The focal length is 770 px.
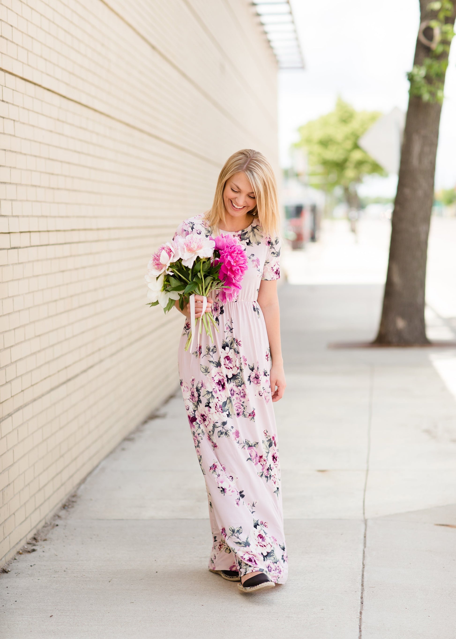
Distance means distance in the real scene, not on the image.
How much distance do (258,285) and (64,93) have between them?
75.8 inches

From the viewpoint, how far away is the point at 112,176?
5633 mm

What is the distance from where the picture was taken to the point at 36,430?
4113mm

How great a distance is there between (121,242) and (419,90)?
5.32 m

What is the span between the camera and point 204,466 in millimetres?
3445

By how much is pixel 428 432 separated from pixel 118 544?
115 inches

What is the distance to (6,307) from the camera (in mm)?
3701

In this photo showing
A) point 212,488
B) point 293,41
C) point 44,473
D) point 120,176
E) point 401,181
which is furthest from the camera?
point 293,41

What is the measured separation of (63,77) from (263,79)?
13446mm

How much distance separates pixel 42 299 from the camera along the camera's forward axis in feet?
13.8

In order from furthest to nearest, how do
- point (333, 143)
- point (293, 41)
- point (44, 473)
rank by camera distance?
point (333, 143)
point (293, 41)
point (44, 473)

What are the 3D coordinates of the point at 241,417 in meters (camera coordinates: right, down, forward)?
(0.06, 0.44, 3.46)

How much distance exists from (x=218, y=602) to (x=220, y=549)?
281mm

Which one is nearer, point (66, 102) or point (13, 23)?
point (13, 23)

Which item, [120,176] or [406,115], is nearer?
[120,176]

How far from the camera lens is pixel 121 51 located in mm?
5773

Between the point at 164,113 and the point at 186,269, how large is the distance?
172 inches

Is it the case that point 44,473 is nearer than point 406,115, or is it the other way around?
point 44,473

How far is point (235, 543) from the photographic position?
3.36 metres

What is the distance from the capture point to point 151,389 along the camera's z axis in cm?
687

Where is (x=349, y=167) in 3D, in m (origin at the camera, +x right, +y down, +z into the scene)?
(10.09, -12.58, 63.97)

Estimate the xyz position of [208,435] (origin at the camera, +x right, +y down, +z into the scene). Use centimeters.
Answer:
(-9, 52, 345)

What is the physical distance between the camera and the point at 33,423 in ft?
13.3
